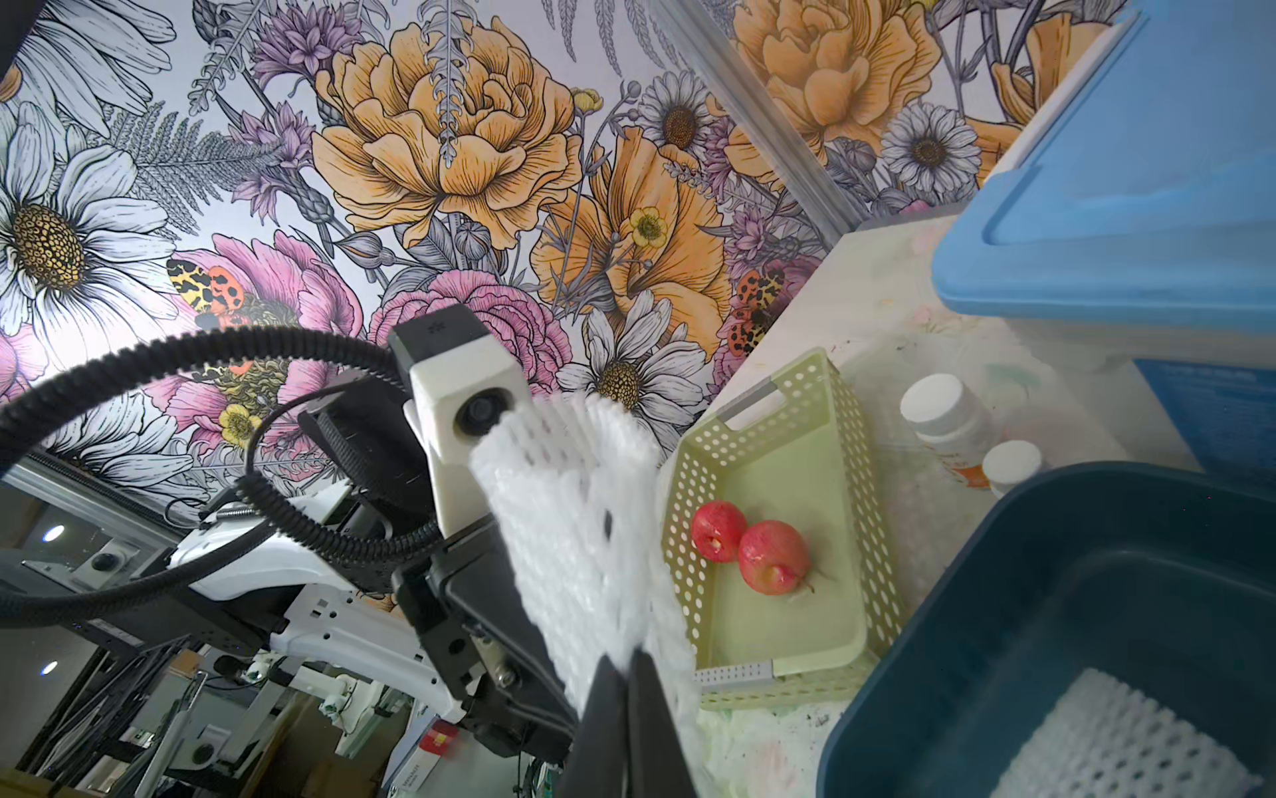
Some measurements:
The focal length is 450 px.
A grasp on the red-pink apple at pixel <773, 546> requires a jaw opening of about 6.0 cm.
The direct distance between the dark blue bin at pixel <1114, 572> and the pale green perforated basket at pixel <813, 480> works out to 23.1 cm.
